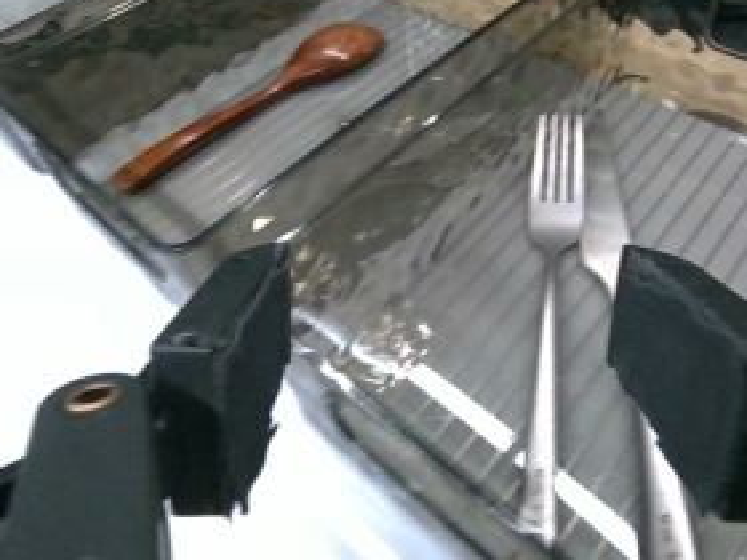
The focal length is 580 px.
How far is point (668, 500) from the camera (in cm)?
18.0
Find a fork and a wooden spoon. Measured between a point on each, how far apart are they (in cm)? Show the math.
Fork: pixel (550, 321), depth ≈ 22.5 cm
Wooden spoon: pixel (260, 100), depth ≈ 32.6 cm
Offset in the image plane ≈ 17.5 cm
Depth offset = 32.6 − 22.5 = 10.1 cm
Total distance = √(offset in the image plane² + depth offset²) = √(17.5² + 10.1²) = 20.2 cm
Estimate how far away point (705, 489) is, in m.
0.07
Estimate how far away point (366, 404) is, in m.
0.14
